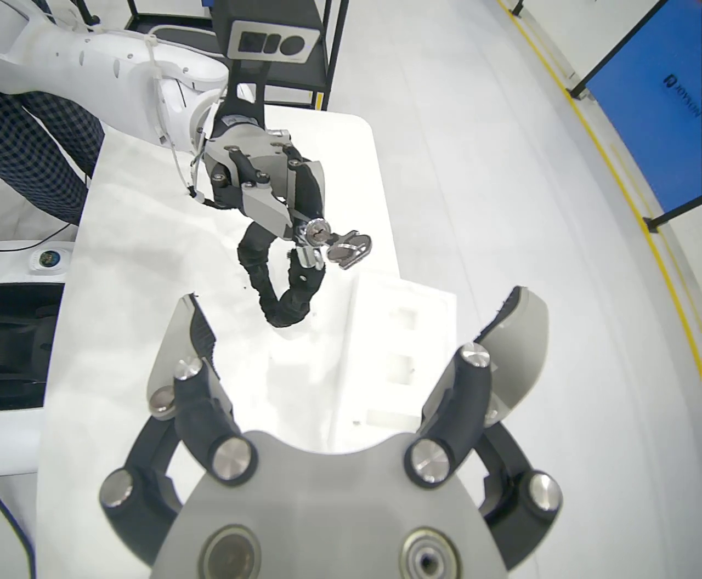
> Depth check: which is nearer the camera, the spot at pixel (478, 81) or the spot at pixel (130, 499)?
The closer one is the spot at pixel (130, 499).
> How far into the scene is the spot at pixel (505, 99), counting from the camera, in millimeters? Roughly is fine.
1891 mm from the camera.
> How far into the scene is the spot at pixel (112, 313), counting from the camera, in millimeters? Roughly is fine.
Its depth is about 419 mm.
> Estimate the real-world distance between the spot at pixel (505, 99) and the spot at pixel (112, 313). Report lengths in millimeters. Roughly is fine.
Roughly 2613 mm.
